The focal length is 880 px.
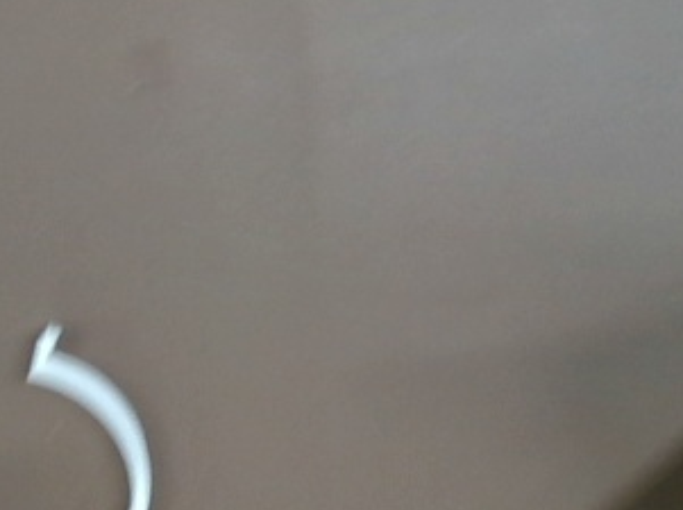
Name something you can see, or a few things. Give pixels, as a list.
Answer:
- ring (135, 483)

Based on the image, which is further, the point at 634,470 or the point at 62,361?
the point at 634,470

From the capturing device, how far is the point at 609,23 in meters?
0.602

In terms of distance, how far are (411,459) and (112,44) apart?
323mm

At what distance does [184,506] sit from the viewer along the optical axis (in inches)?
21.26

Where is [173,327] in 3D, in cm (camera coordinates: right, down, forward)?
(-10.3, 4.4, 53.1)

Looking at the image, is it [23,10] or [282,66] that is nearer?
[23,10]

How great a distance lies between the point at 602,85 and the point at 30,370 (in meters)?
0.411

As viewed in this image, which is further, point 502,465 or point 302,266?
point 502,465

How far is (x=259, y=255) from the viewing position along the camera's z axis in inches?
21.40

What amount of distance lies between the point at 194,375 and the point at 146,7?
224 millimetres

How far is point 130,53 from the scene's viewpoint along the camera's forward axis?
0.512m

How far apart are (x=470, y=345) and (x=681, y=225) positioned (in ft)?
0.565

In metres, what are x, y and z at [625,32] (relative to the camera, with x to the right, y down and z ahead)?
(0.186, -0.148, 0.606)

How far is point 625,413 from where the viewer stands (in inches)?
24.63

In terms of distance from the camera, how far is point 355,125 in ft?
1.823

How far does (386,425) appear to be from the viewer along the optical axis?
22.66 inches

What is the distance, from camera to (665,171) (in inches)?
24.48
